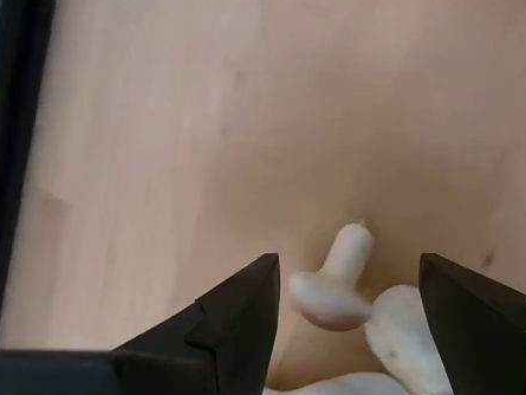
the whitish bulb seen at <404, 341> from fingertips, gripper axes: right: 1.7 cm; down: 2.5 cm; forward: 0.3 cm
